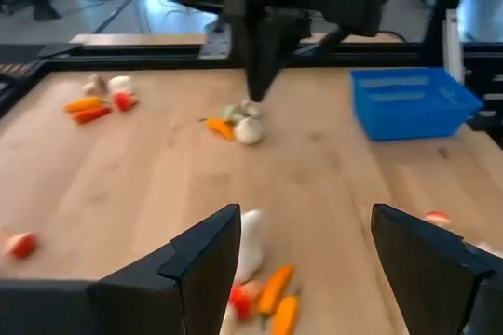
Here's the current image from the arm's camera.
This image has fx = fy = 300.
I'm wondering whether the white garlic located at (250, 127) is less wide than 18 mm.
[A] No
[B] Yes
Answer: [A] No
